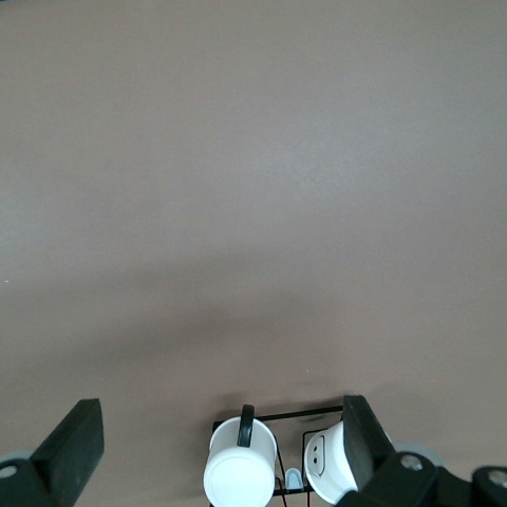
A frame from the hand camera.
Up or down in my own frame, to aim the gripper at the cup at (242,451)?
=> down
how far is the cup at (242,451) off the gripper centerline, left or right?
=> 3 mm to the right
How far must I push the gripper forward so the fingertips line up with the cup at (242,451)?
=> 308 mm
